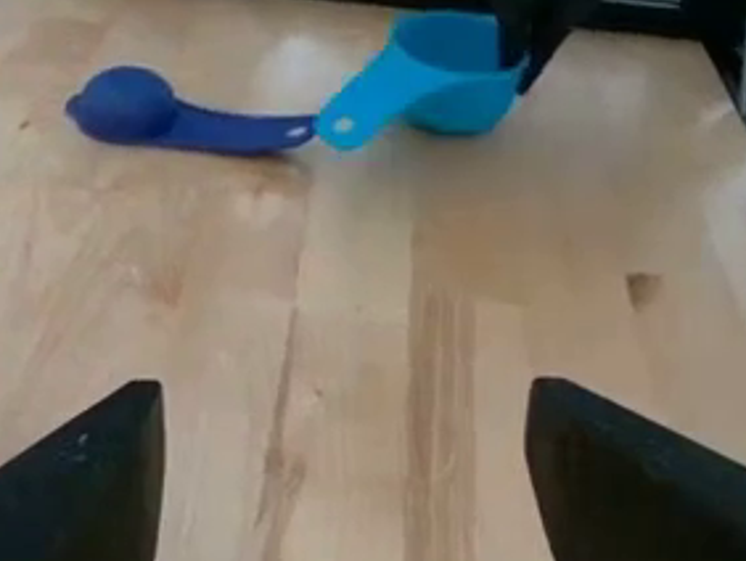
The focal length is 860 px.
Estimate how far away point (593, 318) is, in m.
0.349
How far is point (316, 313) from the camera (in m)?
0.345
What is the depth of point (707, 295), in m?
0.364
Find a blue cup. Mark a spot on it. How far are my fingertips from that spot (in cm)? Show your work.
Where the fingertips would meet: pixel (343, 430), depth ≈ 11.0 cm
Blue cup: pixel (435, 83), depth ≈ 40.9 cm
Ahead = object depth − fingertip depth = 40.9 − 11.0 = 29.9 cm
Right of the fingertips ≈ 7.2 cm
Down from the fingertips ≈ -11.3 cm
Total distance = √(ahead² + right² + down²) = √(29.9² + 7.2² + (-11.3)²) = 32.8 cm
